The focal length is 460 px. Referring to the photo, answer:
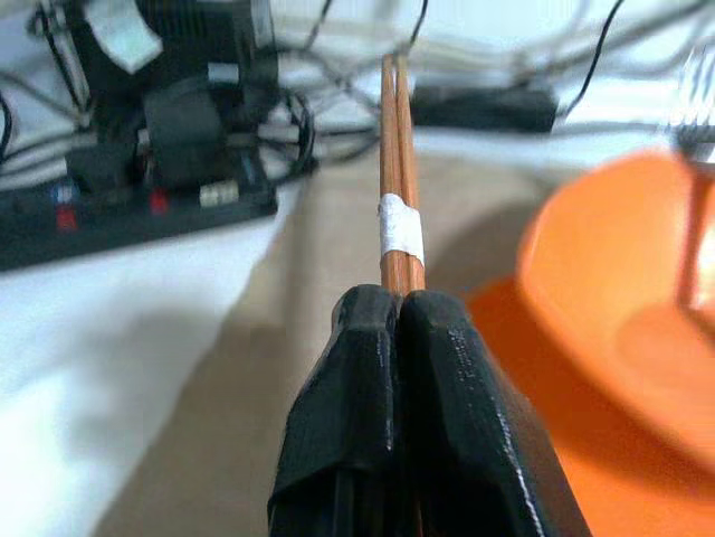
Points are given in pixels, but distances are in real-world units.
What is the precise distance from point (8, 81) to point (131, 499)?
15.78 inches

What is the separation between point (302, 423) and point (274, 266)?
207 millimetres

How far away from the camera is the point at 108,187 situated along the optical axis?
28.4 cm

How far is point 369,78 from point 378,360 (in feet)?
1.480

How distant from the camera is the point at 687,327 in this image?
21.7cm

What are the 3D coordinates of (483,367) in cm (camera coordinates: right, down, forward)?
(1.8, 1.4, 6.6)

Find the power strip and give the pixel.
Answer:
(135, 206)

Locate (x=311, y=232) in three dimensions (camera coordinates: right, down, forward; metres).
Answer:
(-0.033, -0.024, 0.293)

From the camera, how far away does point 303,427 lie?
0.203 ft

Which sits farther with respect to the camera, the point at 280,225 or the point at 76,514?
the point at 280,225

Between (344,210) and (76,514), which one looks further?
(344,210)

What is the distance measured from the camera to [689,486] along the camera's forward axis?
0.515ft

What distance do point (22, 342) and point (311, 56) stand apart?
36.9 centimetres

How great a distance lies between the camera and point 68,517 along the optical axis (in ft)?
0.505

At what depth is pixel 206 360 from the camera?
8.17 inches

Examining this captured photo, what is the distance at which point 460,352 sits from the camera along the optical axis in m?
0.068

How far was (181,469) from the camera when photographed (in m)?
0.166

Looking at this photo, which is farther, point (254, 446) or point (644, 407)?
point (254, 446)
